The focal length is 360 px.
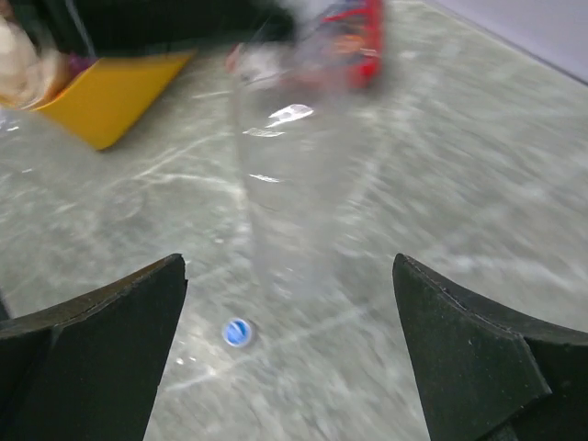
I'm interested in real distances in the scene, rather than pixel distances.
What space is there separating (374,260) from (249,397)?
0.647 feet

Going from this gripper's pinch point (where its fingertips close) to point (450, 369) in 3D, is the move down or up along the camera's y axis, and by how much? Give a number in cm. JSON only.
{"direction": "down", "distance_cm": 2.0}

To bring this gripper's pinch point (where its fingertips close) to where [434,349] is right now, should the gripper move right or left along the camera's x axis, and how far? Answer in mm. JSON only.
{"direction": "right", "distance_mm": 43}

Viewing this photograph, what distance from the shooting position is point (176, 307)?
5.47 inches

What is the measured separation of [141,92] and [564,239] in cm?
55.1

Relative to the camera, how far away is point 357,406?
0.357m

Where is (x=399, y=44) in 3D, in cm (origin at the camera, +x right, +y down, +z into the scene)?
(13.8, -24.3, 50.3)

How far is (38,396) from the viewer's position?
68 millimetres

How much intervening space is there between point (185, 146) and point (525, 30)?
476 millimetres

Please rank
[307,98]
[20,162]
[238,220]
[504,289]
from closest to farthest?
1. [504,289]
2. [238,220]
3. [307,98]
4. [20,162]

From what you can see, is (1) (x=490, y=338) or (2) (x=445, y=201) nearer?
(1) (x=490, y=338)

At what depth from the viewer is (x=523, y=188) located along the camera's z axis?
0.406 metres

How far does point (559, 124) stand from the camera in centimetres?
42.5

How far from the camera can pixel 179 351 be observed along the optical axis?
0.403 m

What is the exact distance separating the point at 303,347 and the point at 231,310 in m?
0.091

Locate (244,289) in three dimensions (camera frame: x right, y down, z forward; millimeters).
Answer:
(-64, 82, 416)

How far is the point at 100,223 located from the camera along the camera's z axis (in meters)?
0.478

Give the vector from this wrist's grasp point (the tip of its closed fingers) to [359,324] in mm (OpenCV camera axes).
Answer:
(68, 94, 234)

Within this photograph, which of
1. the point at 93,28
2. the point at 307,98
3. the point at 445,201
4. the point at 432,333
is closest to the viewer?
the point at 432,333

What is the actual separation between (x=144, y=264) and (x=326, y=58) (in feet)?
1.111

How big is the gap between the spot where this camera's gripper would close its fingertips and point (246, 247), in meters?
0.291

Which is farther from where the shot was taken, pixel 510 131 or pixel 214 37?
pixel 510 131

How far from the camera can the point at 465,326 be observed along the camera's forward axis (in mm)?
82

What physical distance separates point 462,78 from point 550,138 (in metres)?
0.130

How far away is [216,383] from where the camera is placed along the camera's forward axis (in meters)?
0.385

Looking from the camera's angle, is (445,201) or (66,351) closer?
(66,351)

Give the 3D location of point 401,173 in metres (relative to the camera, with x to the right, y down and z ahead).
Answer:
(0.121, -0.055, 0.435)
